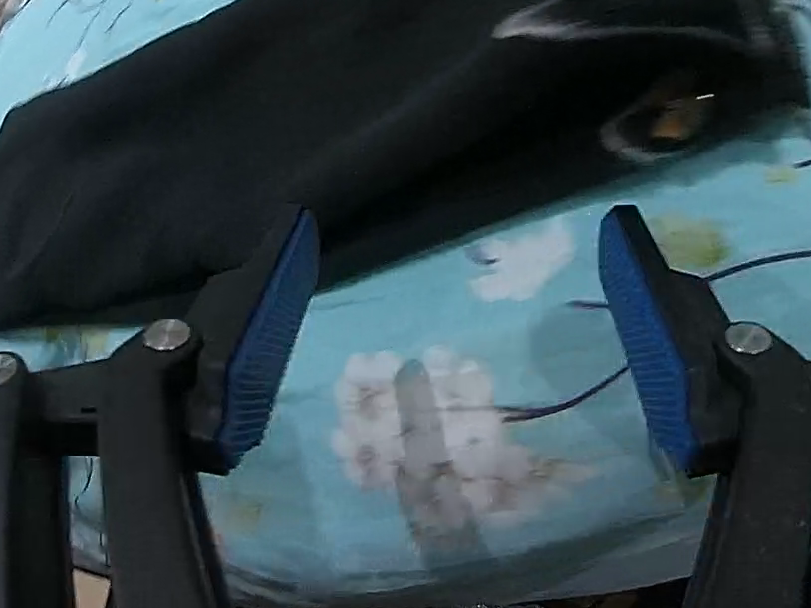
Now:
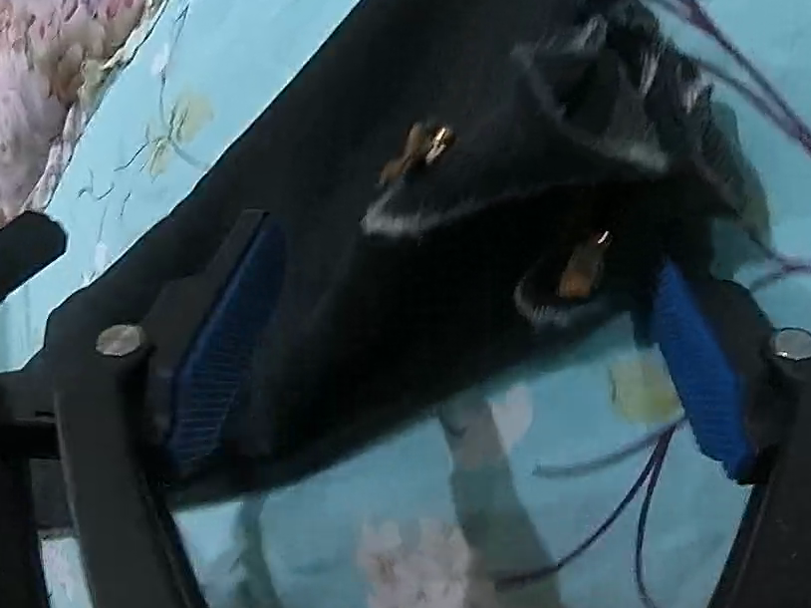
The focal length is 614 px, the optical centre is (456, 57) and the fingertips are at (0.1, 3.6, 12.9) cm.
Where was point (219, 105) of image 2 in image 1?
out of view
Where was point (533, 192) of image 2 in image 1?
[677, 32]
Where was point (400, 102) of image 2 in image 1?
out of view
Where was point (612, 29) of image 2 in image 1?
out of view
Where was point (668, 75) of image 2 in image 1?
out of view
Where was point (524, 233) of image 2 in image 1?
[635, 77]
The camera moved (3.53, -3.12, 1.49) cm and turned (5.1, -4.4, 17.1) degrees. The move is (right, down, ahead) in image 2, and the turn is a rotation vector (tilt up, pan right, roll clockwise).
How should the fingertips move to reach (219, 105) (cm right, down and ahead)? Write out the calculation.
Same point in image 1: out of view, so can't triangulate
Depth ~ 33.2 cm
Right of the camera ~ -13.5 cm
Down from the camera ~ 2.7 cm
From the fingertips = (right, down, depth) - fingertips = (-13.5, 2.7, 33.2) - (0.1, 3.6, 12.9) = (-13.6, -0.9, 20.3) cm
Between the fingers? no
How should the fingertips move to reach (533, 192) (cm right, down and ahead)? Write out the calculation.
Same point in image 1: (677, 32)
Lens distortion: small
With the camera's turn undone = (677, 32) rotated by (-5.1, 4.4, -17.1) degrees = (720, 13)
Parallax in x = 720 - 533 = 187 px
Pixels from centre = 720 - 456 = 264 px
Depth = (focal length * move right - pixels from centre * move ahead) / parallax = (614 * 3.53 - 264 * 1.49) / 187 = (2167.42 - 393.36) / 187 = 1774.06 / 187 = 9.5 cm
Right of the camera = (x - centre x) * depth / focal length = (533 - 456) * 9.5 / 614 = 1.2 cm
Down from the camera = (y - centre y) * depth / focal length = (192 - 57) * 9.5 / 614 = 2.1 cm
From the fingertips = (right, down, depth) - fingertips = (1.2, 2.1, 9.5) - (0.1, 3.6, 12.9) = (1.1, -1.5, -3.4) cm
Between the fingers? no
